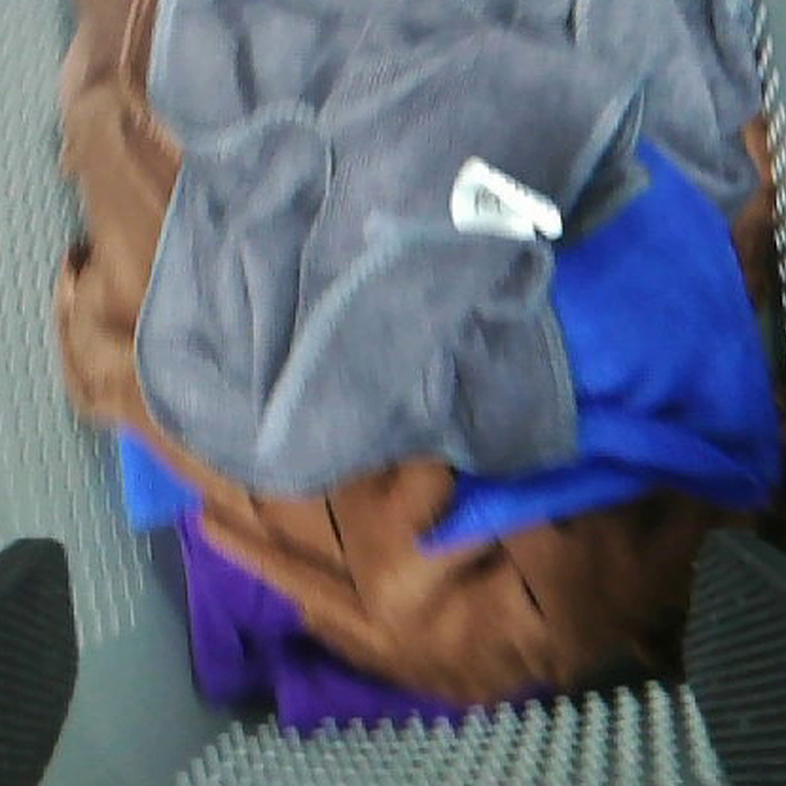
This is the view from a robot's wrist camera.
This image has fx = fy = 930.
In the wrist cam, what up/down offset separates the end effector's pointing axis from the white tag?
Move 24mm up.
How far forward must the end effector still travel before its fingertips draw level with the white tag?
I'd say 139mm.
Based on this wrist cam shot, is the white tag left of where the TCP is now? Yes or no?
No.
